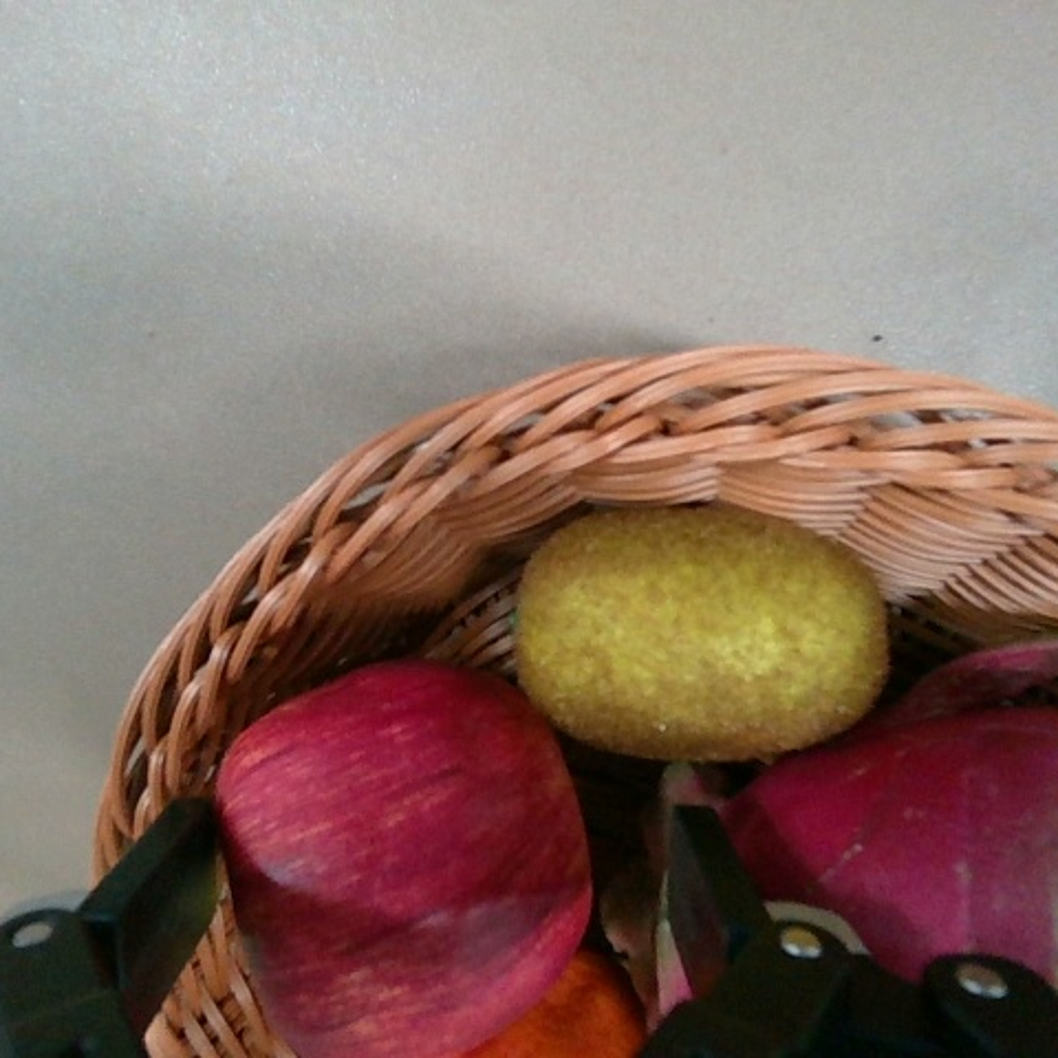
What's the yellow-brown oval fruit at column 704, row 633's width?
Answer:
4.4 centimeters
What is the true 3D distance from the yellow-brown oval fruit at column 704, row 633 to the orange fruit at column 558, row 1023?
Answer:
9.0 centimeters
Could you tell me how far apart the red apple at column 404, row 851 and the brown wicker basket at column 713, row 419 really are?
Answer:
8.4 centimeters
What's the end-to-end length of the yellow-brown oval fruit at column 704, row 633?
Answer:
6.3 centimeters
